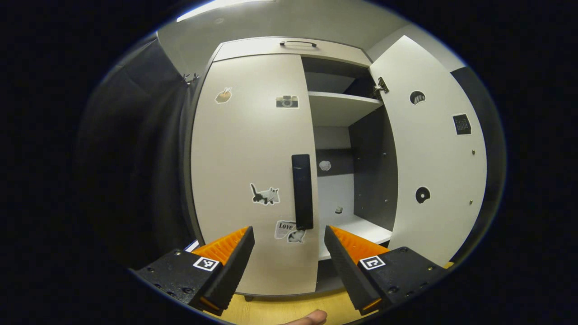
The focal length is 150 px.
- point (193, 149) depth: 23.5cm
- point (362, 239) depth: 10.0cm
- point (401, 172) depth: 27.5cm
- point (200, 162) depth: 23.6cm
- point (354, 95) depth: 44.9cm
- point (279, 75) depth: 26.1cm
